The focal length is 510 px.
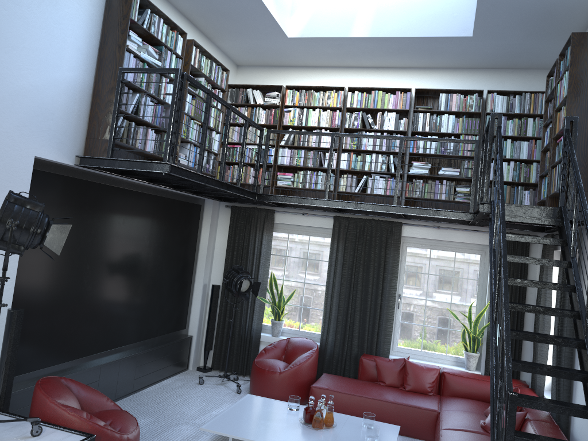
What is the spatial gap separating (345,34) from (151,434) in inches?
194

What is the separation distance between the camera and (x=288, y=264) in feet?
24.2

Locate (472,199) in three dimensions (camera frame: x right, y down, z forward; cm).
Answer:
(201, -1, 574)

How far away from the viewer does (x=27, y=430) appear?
3398mm

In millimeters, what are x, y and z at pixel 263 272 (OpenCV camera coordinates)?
(-427, 1025, 7204)

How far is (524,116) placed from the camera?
641 centimetres

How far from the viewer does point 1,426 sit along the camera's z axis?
3.41 metres

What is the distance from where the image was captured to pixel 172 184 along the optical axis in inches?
221

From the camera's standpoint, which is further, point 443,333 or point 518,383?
point 443,333

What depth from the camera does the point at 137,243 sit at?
5.86 meters

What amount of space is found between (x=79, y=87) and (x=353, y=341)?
14.8ft

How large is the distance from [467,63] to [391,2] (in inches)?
52.7

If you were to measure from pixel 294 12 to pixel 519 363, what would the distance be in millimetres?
4919

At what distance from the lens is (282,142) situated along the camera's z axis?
23.5 ft

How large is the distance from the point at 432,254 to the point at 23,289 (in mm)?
4860

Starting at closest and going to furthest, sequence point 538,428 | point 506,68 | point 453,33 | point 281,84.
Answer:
point 538,428
point 453,33
point 506,68
point 281,84

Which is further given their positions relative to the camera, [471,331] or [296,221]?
[296,221]

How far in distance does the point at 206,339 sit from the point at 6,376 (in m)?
3.60

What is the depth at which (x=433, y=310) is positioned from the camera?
22.2ft

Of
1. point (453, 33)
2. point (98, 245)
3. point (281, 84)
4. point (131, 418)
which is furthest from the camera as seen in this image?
point (281, 84)

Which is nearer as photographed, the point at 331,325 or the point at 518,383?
the point at 518,383

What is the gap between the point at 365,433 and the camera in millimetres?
4821

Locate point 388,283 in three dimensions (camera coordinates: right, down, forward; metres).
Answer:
(1.24, 1.10, 6.69)
